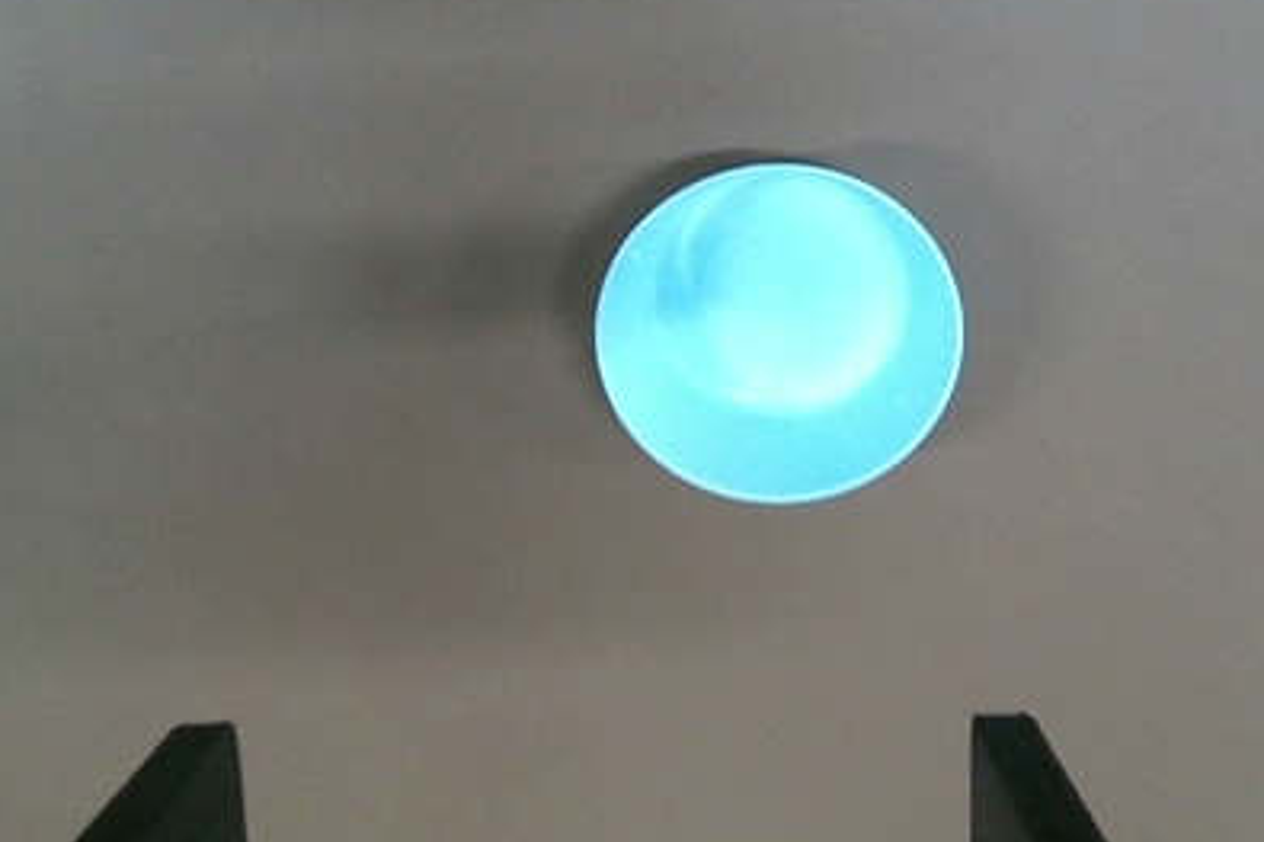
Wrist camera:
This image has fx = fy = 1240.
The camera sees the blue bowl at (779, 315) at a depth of 45 centimetres.
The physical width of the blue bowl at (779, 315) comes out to 12 centimetres.
